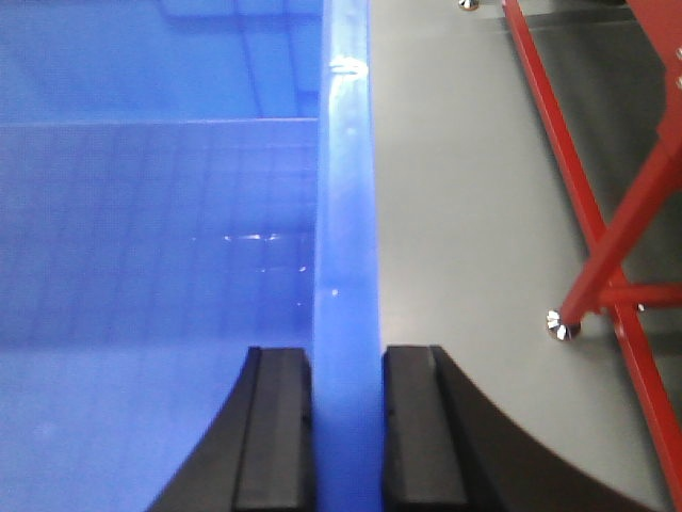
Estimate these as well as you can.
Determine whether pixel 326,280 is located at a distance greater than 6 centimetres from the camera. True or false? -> true
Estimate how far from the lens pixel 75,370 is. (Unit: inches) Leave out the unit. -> 11.1
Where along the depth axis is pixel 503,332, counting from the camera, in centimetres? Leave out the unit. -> 129.2
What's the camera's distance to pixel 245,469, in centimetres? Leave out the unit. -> 7.8
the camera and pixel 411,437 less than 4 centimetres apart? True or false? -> false
